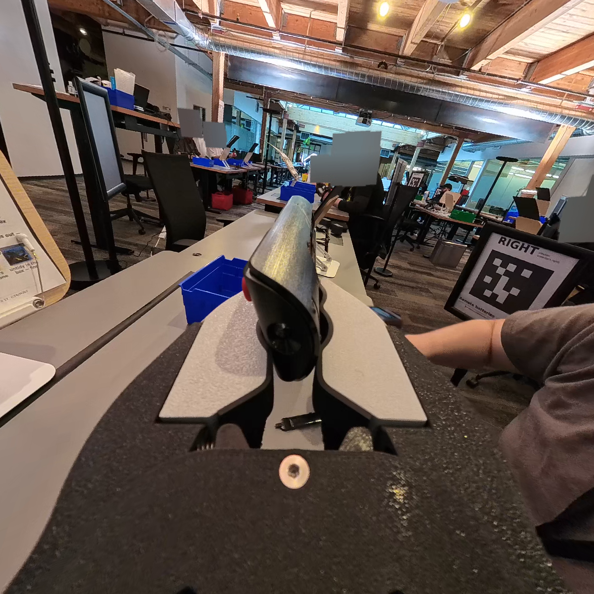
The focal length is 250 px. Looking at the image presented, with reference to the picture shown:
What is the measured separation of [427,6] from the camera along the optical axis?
344.9 centimetres

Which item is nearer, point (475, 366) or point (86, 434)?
point (86, 434)

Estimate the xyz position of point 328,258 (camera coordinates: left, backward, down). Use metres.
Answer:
(-0.151, -1.206, -0.188)

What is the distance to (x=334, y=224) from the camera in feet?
5.749

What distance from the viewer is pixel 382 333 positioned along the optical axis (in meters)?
0.091

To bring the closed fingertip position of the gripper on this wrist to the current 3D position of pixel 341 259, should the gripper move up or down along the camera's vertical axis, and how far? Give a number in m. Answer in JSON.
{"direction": "up", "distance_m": 0.190}

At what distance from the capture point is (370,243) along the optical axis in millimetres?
2178

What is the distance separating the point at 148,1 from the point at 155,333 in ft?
18.132

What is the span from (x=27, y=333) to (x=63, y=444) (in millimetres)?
271

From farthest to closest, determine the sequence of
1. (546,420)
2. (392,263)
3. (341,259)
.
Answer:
(392,263), (341,259), (546,420)

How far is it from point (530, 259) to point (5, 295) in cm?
103.7

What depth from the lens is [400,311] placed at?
244.1 centimetres

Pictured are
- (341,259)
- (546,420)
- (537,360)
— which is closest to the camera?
(546,420)

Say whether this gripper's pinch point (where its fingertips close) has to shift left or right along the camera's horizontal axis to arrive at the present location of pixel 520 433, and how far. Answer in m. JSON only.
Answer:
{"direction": "right", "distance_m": 0.324}

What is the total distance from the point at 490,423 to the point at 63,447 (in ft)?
6.157

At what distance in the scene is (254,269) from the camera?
0.229ft

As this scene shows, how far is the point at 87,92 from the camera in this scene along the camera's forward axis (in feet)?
2.321

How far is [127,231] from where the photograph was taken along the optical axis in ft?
9.345

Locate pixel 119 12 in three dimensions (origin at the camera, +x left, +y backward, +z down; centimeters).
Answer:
(345.3, -485.0, -553.1)

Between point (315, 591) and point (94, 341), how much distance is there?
1.897ft

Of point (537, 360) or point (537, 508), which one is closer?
point (537, 508)

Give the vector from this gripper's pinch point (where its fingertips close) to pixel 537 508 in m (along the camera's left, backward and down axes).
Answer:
(-0.285, -0.150, 0.258)

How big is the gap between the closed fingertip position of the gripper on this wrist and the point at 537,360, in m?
0.496

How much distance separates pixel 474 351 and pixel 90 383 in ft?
2.292

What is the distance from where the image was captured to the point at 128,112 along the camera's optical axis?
6.099ft

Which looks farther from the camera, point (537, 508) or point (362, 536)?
point (537, 508)

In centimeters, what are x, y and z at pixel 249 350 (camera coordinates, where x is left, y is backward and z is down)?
(1.6, -8.2, 1.8)
